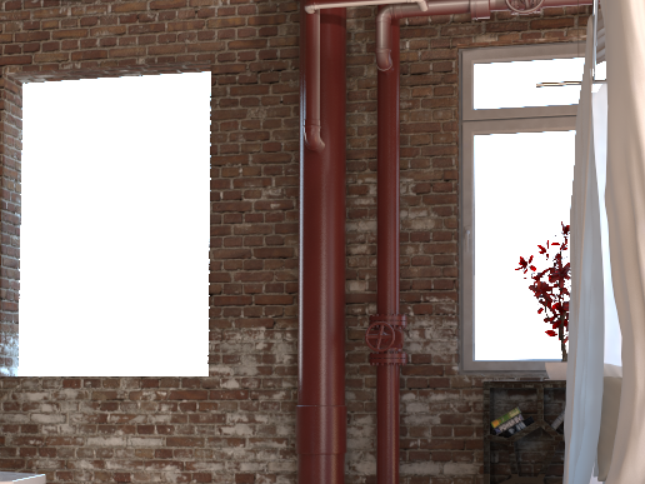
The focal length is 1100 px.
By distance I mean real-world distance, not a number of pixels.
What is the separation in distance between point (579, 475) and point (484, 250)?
218cm

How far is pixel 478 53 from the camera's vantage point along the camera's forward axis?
6176mm

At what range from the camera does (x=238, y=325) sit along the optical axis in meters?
6.21

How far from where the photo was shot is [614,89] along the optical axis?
2459 mm

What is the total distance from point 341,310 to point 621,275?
3458 mm

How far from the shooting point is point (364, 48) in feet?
20.5

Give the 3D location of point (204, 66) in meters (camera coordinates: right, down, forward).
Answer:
(-0.69, -1.02, 6.60)

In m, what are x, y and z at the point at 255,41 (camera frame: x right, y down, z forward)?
(-0.38, -1.13, 6.41)

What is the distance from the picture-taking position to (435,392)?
5.91m

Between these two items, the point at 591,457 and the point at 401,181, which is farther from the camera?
the point at 401,181

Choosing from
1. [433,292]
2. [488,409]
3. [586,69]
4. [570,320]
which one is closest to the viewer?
[586,69]

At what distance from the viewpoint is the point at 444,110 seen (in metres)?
6.10

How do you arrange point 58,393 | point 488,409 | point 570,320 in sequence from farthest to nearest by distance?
point 58,393 → point 488,409 → point 570,320

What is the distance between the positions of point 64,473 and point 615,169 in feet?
15.4

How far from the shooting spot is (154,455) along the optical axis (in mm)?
6229

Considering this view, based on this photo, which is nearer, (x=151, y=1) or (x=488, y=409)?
(x=488, y=409)

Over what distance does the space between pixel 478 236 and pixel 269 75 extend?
150cm

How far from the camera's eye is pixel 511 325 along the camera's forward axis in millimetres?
5953

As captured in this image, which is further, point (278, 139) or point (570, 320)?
point (278, 139)

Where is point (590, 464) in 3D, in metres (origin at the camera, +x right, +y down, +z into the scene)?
(1.01, 0.83, 4.05)

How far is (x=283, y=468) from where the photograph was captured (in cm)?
604

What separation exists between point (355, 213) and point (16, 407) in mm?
2291

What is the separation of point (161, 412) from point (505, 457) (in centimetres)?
196
